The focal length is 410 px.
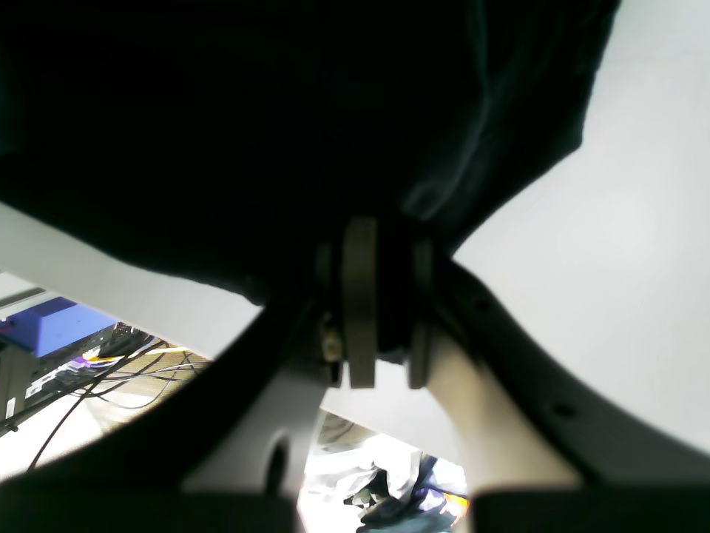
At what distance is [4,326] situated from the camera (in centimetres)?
33.0

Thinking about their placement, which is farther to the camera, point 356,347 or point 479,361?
point 356,347

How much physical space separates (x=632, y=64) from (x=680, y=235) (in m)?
0.063

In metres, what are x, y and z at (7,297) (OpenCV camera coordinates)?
(-0.243, 0.022, 0.302)

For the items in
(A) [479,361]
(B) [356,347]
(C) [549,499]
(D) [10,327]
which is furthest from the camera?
(D) [10,327]

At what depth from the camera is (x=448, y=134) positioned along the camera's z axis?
4.94 inches

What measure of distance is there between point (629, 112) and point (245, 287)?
0.480 feet

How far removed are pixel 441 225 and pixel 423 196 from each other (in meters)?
0.011

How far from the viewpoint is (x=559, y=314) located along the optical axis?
0.154 meters

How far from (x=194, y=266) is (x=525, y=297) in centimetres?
12.6

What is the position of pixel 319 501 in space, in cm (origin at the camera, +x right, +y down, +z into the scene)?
(-7.1, 48.0, 83.4)

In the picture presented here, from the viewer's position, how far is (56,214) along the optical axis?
6.29 inches

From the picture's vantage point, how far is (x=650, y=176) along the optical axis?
13.4 cm

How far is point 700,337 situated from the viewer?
0.147 m

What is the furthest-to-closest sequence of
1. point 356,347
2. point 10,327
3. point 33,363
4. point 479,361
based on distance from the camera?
point 33,363, point 10,327, point 356,347, point 479,361

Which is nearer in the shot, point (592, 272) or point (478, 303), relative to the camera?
point (478, 303)

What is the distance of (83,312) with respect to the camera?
0.354m

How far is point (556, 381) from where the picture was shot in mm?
60

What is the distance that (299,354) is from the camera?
0.255 ft

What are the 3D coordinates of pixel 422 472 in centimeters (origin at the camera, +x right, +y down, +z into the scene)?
(13.1, 39.4, 76.5)

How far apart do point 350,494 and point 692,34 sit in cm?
87.5

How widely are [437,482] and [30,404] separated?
685 mm

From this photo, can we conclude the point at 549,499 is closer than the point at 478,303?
Yes
